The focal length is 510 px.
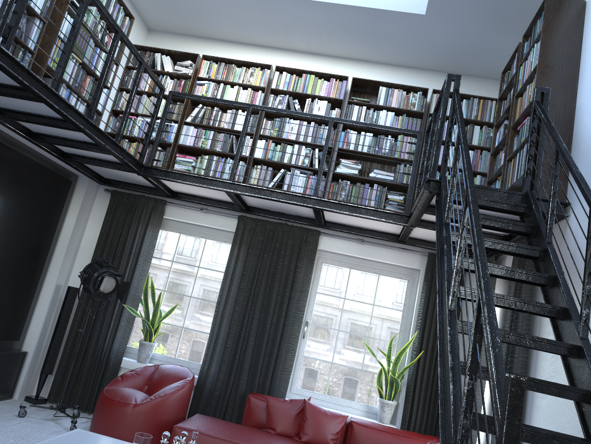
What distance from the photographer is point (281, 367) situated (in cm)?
522

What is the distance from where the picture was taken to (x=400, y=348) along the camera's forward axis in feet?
17.6

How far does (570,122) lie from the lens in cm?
363

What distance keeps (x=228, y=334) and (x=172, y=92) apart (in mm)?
2571

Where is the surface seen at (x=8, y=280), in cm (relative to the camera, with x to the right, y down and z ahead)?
(-280, 77, 499)

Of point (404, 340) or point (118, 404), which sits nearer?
point (118, 404)

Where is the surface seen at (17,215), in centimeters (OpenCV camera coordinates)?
(-269, 13, 494)

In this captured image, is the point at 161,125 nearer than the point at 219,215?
Yes

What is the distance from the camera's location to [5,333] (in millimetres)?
5092

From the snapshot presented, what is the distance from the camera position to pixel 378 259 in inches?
217

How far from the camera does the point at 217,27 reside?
241 inches

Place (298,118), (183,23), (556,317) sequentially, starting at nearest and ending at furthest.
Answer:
(556,317) < (298,118) < (183,23)

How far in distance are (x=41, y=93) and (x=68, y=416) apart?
2.99 metres

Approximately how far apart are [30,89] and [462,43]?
4139mm

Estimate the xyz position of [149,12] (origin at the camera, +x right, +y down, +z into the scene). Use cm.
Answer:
(-176, -227, 614)

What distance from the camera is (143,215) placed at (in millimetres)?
5829

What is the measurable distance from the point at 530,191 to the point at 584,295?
125cm

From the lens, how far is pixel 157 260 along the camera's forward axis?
19.4 ft

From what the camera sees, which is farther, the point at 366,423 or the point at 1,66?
the point at 366,423

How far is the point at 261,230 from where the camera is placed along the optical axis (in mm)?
5634

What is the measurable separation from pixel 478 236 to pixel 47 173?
15.2 feet

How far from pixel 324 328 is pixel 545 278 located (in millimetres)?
3190

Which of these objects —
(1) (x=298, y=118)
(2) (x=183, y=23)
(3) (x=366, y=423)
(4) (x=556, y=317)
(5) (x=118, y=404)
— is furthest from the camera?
(2) (x=183, y=23)
